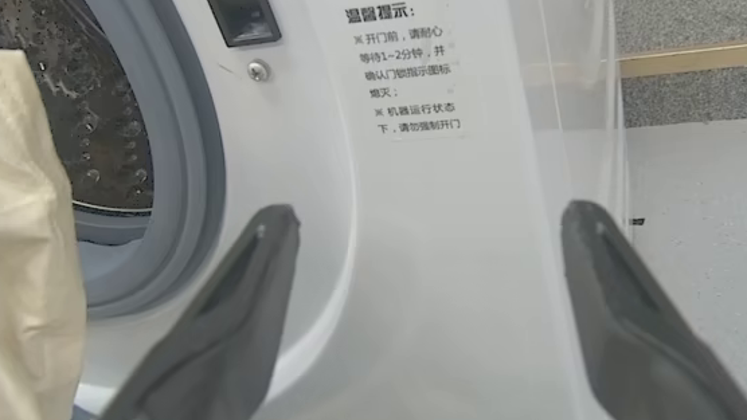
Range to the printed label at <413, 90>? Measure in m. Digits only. 0.221
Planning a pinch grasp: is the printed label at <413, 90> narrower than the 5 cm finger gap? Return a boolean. true
